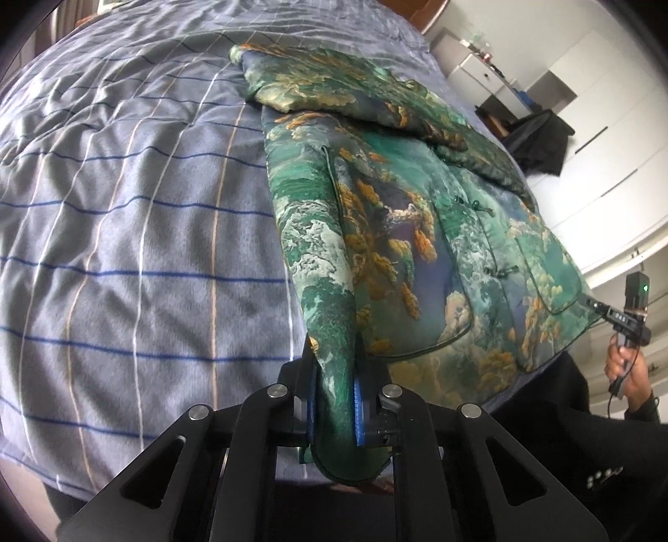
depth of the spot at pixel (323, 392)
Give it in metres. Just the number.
0.085
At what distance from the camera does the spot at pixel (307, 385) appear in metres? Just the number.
0.078
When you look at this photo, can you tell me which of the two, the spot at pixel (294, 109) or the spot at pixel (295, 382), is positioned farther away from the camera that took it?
spot at pixel (294, 109)
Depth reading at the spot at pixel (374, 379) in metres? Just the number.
0.081
